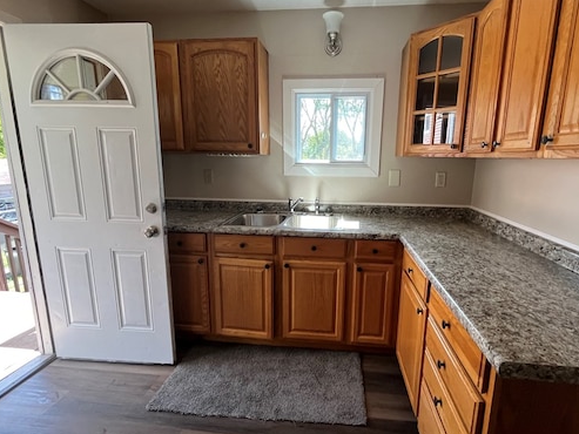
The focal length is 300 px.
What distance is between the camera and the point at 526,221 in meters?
1.57

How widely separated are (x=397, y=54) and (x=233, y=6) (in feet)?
4.07

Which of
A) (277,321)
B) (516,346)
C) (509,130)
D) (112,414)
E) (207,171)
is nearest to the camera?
(516,346)

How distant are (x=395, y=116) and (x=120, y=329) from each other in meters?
2.42

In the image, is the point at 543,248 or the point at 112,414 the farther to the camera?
the point at 112,414

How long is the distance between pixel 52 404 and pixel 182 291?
85cm

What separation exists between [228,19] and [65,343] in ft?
8.38

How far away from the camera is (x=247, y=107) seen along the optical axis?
211cm

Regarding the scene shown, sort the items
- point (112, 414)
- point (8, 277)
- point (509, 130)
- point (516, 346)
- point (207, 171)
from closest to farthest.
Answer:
1. point (516, 346)
2. point (509, 130)
3. point (112, 414)
4. point (207, 171)
5. point (8, 277)

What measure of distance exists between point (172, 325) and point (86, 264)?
25.8 inches

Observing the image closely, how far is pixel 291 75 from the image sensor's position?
2.29m

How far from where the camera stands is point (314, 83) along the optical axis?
2262 millimetres

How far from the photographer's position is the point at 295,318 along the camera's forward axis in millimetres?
2020

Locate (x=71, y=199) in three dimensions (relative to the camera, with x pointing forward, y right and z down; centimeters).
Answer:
(191, -130, -10)

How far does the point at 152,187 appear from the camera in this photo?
180 cm

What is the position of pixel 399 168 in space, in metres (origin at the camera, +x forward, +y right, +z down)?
(2.27, 0.88, -0.38)

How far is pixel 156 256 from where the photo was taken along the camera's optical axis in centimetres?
191

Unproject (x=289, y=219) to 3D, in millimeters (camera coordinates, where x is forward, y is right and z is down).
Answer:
(2314, 15, 21)

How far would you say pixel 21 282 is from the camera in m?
3.38

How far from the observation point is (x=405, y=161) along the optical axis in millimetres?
2251

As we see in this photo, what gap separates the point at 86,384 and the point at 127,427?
51 cm

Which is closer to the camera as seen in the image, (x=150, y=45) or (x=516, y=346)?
(x=516, y=346)

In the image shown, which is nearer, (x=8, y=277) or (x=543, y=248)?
(x=543, y=248)
